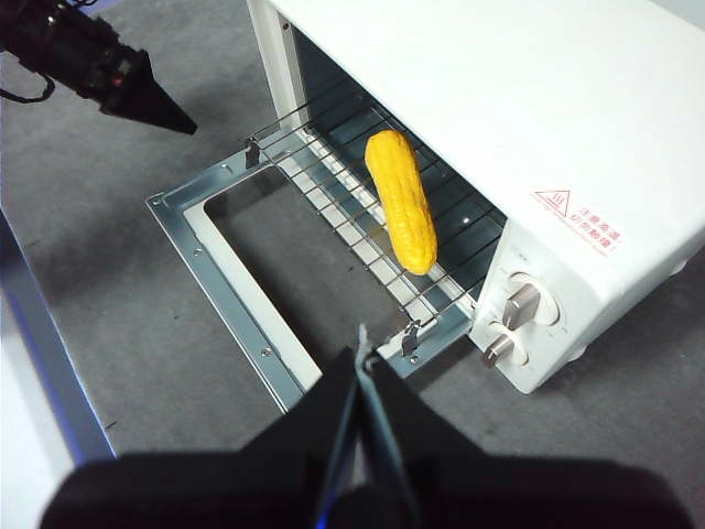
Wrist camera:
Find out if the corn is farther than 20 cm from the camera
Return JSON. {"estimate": true}
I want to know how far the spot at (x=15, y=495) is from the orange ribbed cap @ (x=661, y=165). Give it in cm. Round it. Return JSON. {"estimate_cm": null}
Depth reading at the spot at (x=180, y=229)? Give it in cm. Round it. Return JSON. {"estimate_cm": 49}
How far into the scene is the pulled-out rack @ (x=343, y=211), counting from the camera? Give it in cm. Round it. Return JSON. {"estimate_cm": 51}
